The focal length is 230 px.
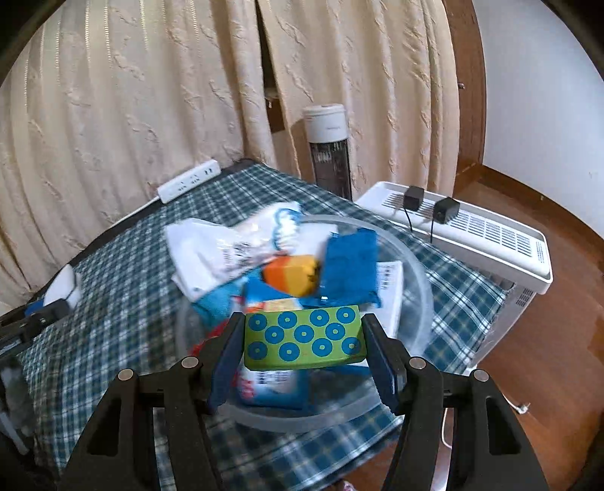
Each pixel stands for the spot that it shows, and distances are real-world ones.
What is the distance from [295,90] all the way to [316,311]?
2.289ft

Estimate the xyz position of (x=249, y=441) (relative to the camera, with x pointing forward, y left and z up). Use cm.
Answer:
(12.9, 3.9, -13.8)

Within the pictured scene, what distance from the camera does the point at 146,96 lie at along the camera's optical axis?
0.378 m

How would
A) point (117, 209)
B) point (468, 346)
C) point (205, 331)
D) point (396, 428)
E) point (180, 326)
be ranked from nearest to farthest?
point (396, 428) < point (468, 346) < point (180, 326) < point (205, 331) < point (117, 209)

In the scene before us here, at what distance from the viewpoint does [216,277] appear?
181 mm

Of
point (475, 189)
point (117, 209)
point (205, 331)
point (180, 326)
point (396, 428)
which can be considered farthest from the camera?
point (475, 189)

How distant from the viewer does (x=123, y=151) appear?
1.388 feet

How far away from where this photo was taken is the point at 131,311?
25.3 centimetres

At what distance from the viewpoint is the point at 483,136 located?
150.4cm

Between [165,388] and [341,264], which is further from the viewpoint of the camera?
[341,264]

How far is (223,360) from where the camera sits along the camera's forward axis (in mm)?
80

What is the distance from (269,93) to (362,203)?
0.413 m

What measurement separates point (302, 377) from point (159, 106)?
0.649 m

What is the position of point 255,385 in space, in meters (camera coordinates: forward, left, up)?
(0.134, 0.031, -0.085)

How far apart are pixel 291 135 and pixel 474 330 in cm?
62.9

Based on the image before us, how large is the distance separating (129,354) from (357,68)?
36.88 inches

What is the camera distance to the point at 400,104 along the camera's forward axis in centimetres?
69.2

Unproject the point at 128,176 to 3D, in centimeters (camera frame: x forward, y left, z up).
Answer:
(46.8, 46.8, 21.2)

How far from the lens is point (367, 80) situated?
0.627 m

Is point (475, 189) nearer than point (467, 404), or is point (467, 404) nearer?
point (467, 404)

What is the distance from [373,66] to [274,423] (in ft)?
3.043

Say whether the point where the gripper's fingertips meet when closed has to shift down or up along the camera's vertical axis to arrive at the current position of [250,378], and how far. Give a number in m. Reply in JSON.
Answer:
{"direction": "down", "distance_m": 0.045}

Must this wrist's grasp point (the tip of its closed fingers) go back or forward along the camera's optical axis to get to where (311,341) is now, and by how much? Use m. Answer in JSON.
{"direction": "back", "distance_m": 0.023}

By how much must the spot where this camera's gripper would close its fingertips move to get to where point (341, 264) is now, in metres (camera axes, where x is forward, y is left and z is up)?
(0.058, -0.030, 0.029)

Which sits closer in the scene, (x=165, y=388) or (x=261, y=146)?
(x=165, y=388)

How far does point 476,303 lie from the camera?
0.173 metres

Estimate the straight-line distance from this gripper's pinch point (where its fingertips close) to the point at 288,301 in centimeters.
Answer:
4.1
